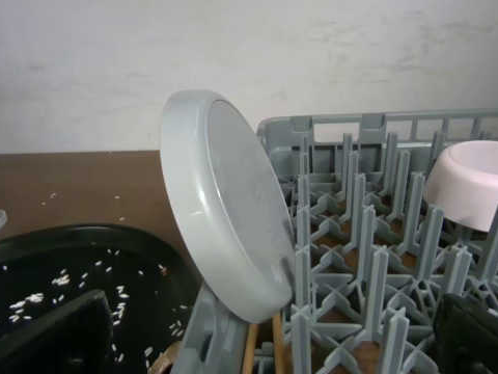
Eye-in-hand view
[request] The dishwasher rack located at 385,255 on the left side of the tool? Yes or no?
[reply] no
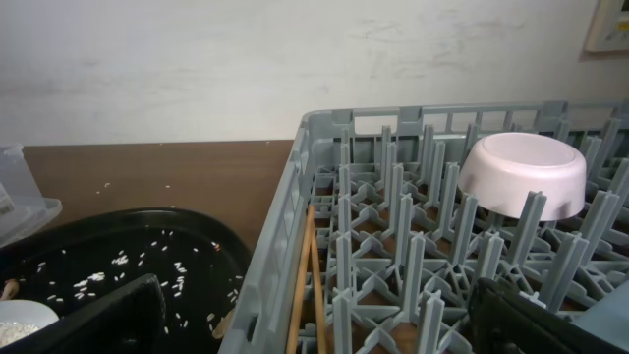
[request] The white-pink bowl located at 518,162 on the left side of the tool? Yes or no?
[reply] no
